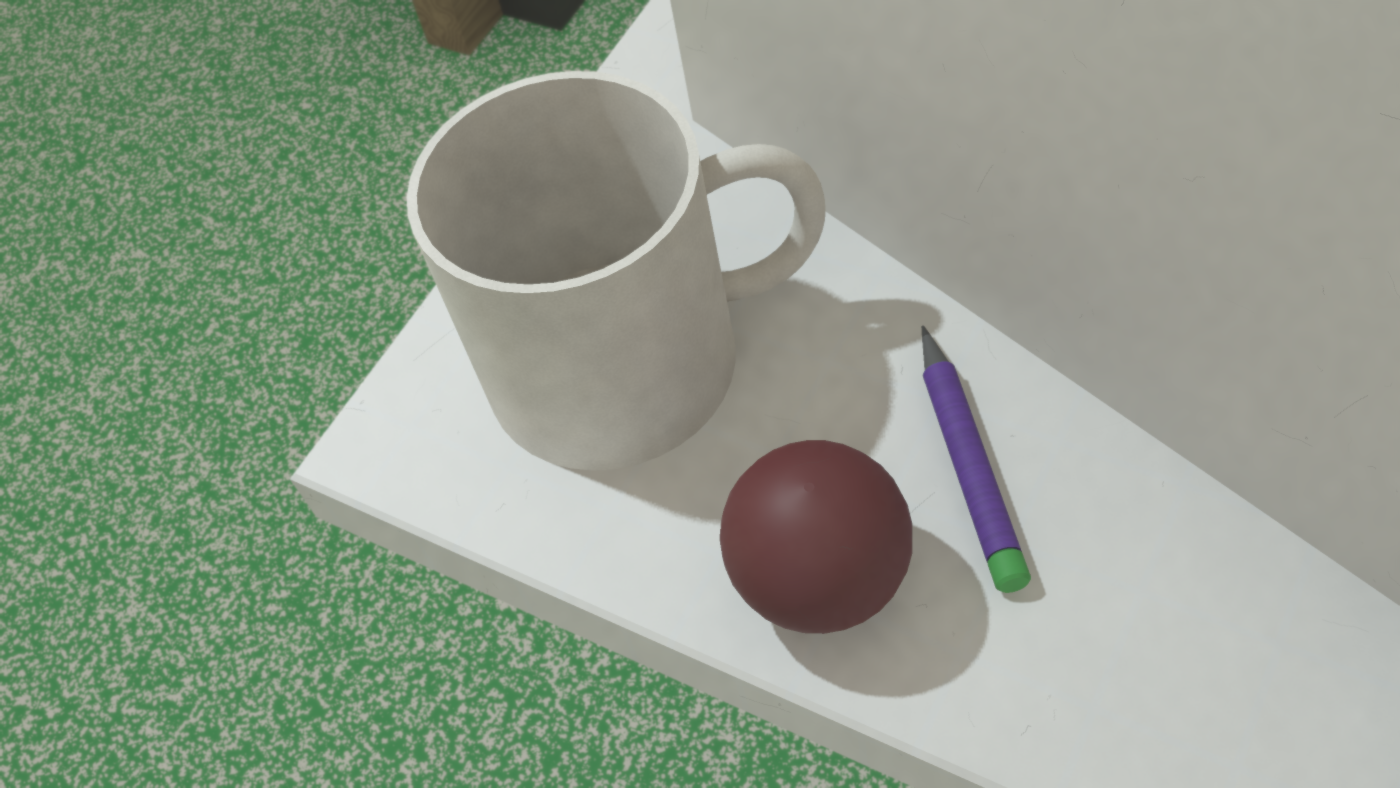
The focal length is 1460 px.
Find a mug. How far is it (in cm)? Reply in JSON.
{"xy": [577, 214], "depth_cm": 49.7}
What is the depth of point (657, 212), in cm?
48.8
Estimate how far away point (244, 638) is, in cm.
125.1
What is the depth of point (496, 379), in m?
0.450
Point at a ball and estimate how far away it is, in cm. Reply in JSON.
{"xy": [816, 536], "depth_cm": 39.3}
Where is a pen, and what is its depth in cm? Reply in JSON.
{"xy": [973, 470], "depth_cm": 44.5}
